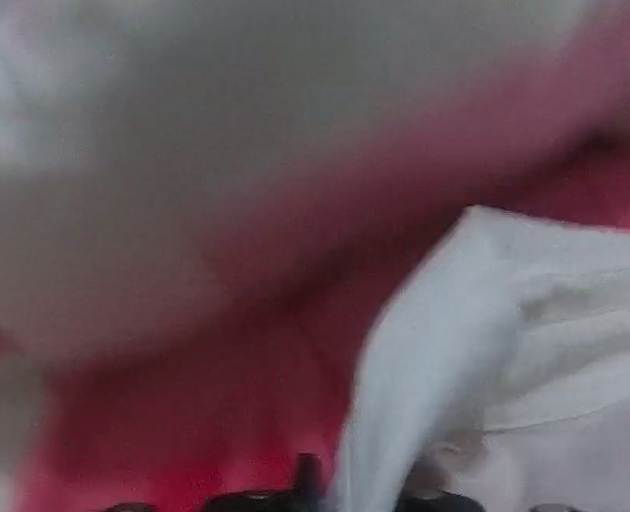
**How far away does the point at (165, 461) sit from the point where this was shot?**
16.3 cm

**How far does the camera sit from the point at (51, 490)?**
16.3 cm

**Depth to the point at (545, 391), please.**
14.3 cm

**depth of the point at (110, 489)**
16.0 cm

**What's the length of the vector from the point at (545, 391) to the point at (110, 489)?**
13.1 cm

